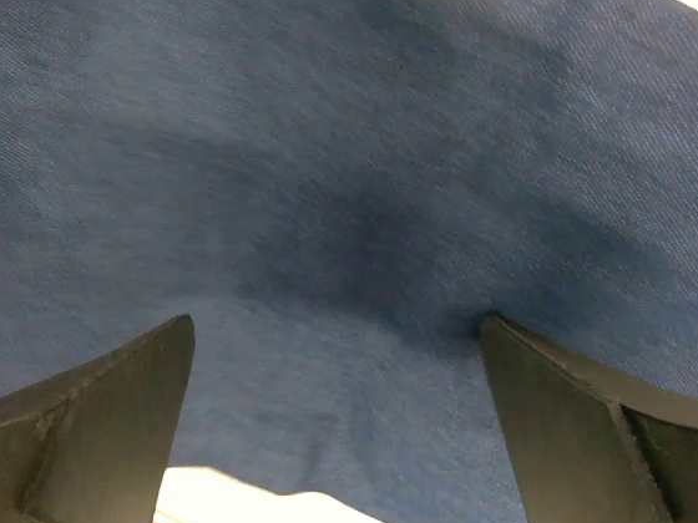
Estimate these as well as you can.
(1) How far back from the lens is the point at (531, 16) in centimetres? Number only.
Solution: 10.8
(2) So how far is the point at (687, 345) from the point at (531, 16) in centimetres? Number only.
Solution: 9.3
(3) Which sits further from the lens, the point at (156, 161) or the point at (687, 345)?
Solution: point at (156, 161)
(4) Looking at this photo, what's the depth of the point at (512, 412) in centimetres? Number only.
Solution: 12.7
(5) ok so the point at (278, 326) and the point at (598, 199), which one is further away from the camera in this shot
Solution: point at (278, 326)
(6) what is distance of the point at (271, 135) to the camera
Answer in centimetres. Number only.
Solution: 14.3
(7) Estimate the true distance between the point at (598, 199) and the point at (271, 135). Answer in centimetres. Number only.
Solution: 9.0
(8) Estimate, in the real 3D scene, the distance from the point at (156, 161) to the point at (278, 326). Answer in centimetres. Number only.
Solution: 7.0
